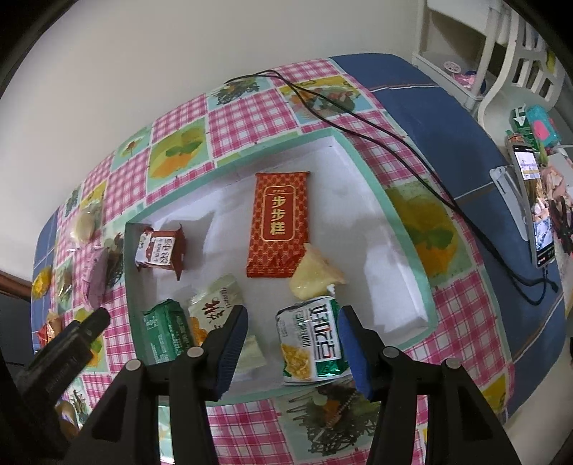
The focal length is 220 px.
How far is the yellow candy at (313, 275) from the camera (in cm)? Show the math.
Real size: about 4.1 cm
Edges: (294, 296), (328, 260)
Size in the image = sqrt((328 - 294)^2 + (296 - 260)^2) = 50 px
Distance from the camera = focal length * real size / size in the image = 220 * 4.1 / 50 = 18.0 cm
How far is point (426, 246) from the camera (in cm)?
19.3
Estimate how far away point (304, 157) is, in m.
0.244
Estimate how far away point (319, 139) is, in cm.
23.1
